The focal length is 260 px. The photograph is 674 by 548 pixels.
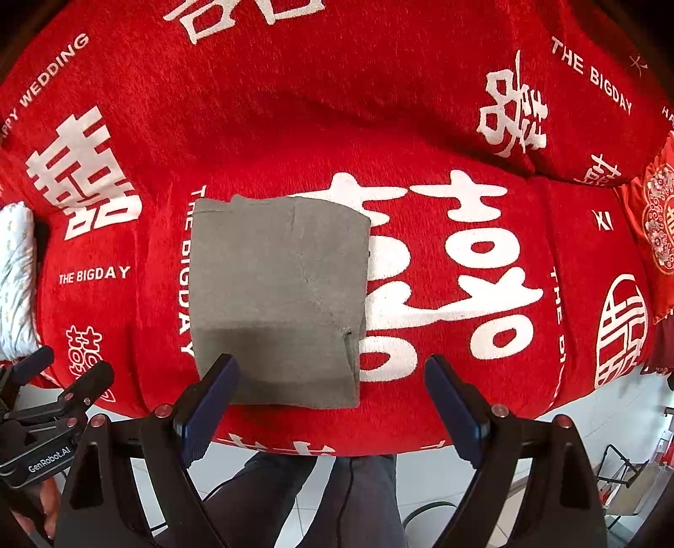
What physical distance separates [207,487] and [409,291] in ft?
3.80

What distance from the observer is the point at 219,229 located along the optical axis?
332 millimetres

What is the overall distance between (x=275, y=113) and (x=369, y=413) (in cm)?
44.7

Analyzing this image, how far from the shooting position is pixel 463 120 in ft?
0.97

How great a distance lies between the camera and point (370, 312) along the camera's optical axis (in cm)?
33.0

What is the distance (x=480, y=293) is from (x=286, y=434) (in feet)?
1.13

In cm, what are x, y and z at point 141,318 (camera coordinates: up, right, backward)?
(-5.7, -34.2, -37.3)

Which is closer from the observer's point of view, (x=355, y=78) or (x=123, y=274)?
(x=355, y=78)

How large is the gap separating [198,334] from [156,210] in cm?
31.7

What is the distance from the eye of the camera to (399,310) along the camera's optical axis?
32.6 centimetres

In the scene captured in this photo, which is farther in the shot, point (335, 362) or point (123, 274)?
point (123, 274)

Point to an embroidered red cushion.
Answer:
(657, 228)

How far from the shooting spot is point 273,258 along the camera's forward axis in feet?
1.02

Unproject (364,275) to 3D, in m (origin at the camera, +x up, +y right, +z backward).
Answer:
(0.013, 0.039, -0.305)

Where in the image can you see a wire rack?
(624, 472)

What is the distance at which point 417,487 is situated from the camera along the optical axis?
776mm

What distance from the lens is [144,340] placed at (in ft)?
1.20

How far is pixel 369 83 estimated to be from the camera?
0.27 meters
